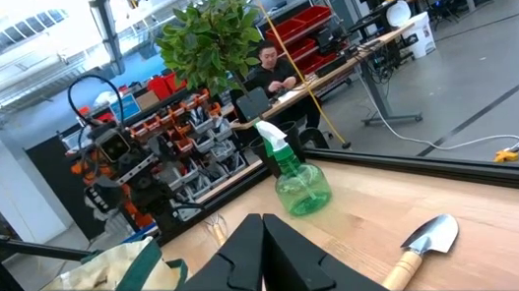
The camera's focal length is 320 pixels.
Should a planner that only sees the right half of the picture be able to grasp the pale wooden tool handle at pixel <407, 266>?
Yes
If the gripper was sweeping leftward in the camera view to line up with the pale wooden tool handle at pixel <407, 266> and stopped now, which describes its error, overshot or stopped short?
Overshot
